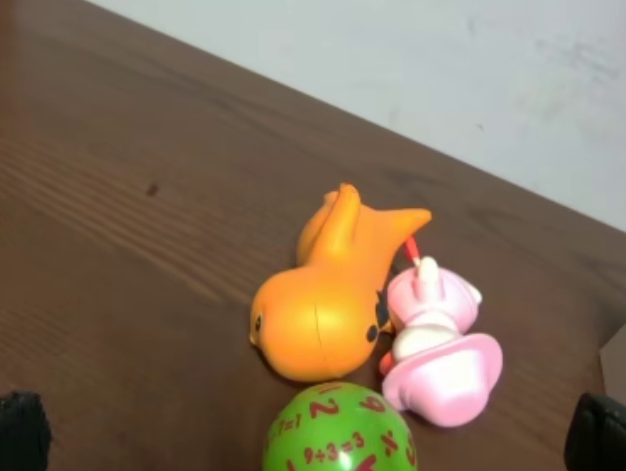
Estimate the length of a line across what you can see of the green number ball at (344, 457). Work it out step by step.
Real size ≈ 6.2 cm
Edges: (264, 457), (417, 457)
Size in pixels = 417 − 264 = 153 px
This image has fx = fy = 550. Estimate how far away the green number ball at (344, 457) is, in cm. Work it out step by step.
Distance = focal length × real size ÷ size in pixels = 550 × 6.2 ÷ 153 = 22.3 cm
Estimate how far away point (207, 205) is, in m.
0.411
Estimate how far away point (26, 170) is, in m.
0.383
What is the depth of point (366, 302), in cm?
28.6
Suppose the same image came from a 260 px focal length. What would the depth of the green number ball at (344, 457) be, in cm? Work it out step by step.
Distance = focal length × real size ÷ size in pixels = 260 × 6.2 ÷ 153 = 10.5 cm
